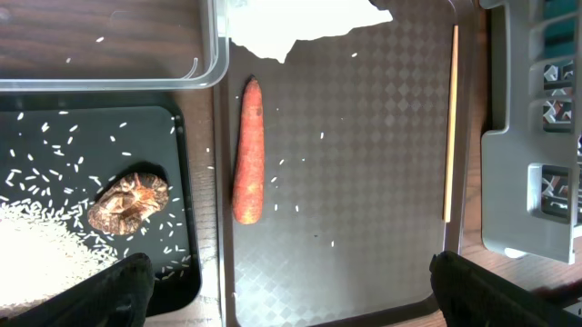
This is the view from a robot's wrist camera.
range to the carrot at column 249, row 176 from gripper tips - 186 mm
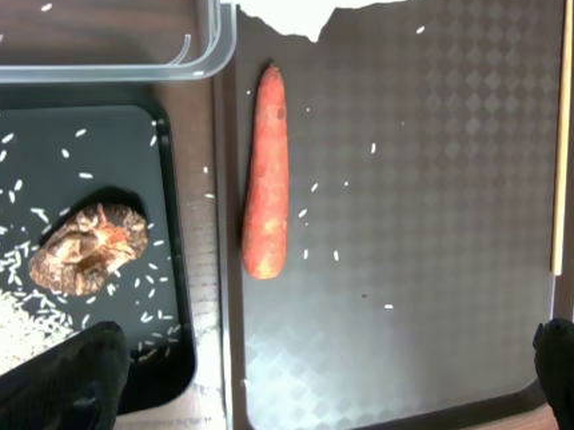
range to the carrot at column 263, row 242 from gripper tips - 186 mm
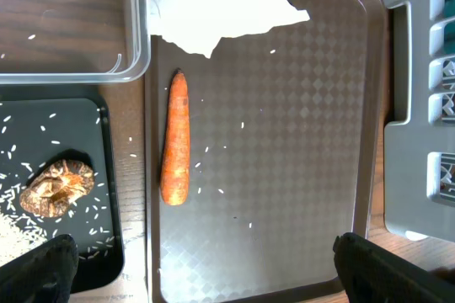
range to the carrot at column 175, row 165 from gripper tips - 185 mm
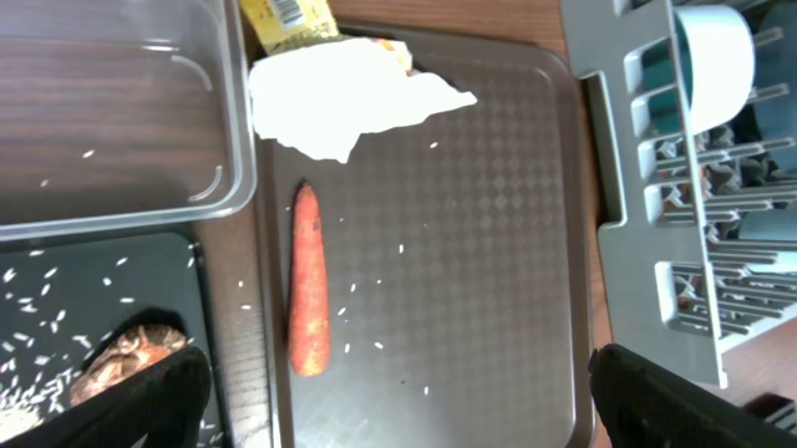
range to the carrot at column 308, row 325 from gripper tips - 202 mm
